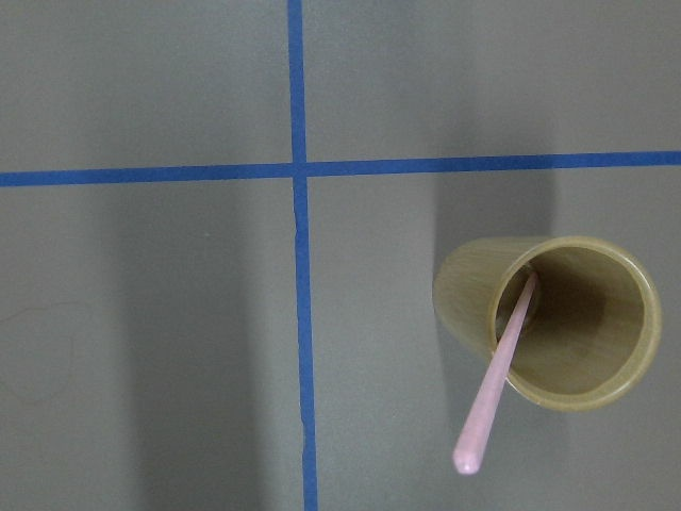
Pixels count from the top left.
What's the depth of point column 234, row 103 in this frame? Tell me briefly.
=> Point column 234, row 103 sits about 346 mm away.
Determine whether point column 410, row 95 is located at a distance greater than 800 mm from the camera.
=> no
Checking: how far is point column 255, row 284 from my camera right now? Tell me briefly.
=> Approximately 354 mm.
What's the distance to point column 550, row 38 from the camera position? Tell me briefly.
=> 348 mm, roughly.
